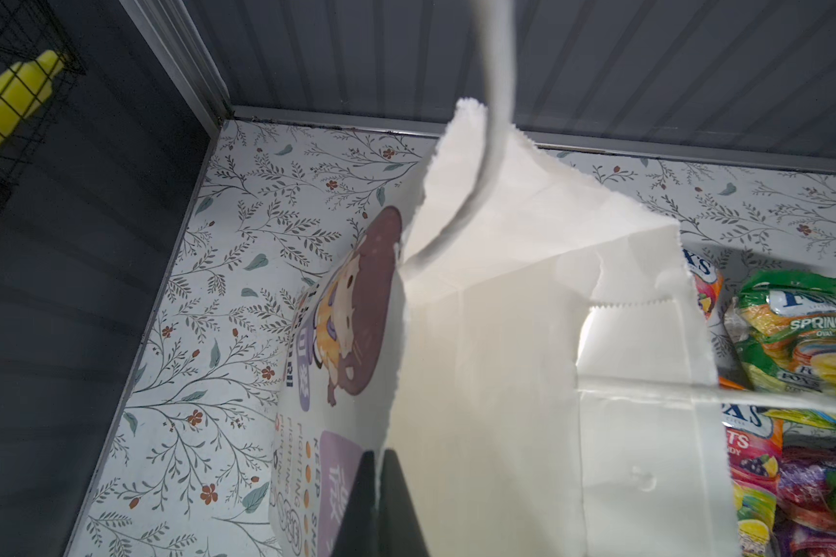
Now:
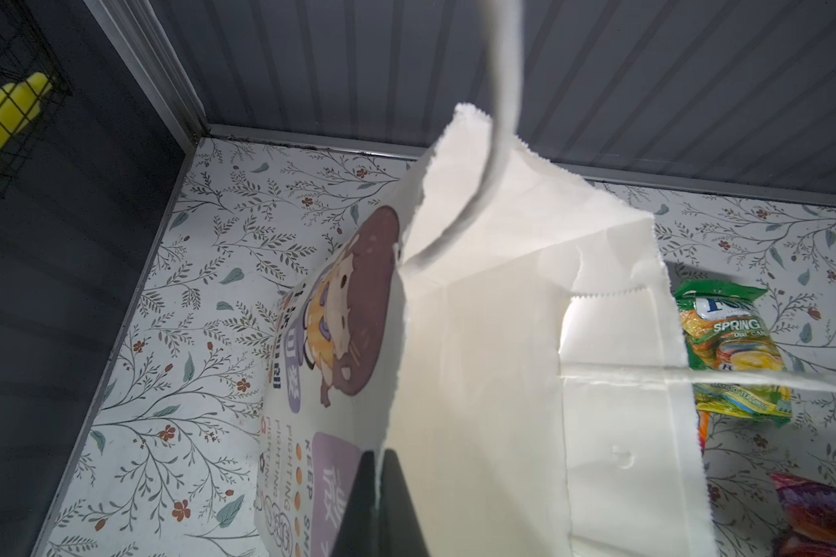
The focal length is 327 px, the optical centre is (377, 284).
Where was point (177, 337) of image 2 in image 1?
[203, 323]
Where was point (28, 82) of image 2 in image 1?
[37, 60]
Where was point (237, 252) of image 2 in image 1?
[261, 238]
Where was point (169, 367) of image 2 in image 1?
[196, 352]
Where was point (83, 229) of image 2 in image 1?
[112, 215]
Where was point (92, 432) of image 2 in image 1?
[125, 414]
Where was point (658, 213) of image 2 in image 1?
[722, 194]
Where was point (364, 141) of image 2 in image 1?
[391, 120]
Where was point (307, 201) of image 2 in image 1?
[332, 184]
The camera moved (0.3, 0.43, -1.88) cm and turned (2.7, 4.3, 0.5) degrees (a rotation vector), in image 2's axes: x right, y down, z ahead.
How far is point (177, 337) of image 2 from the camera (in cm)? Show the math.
Same point in image 1: (203, 323)
Lens distortion: small
With the camera's turn undone = (203, 323) rotated by (-2.7, -4.3, -0.5) degrees = (169, 343)
Disparity in x = 169 - 177 = -8 px, too small to triangulate
Depth by eye ≈ 40.2 cm
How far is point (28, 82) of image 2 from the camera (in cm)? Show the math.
Same point in image 1: (37, 60)
Lens distortion: small, but non-square pixels can throw off triangulation
Depth by eye ≈ 17.5 cm
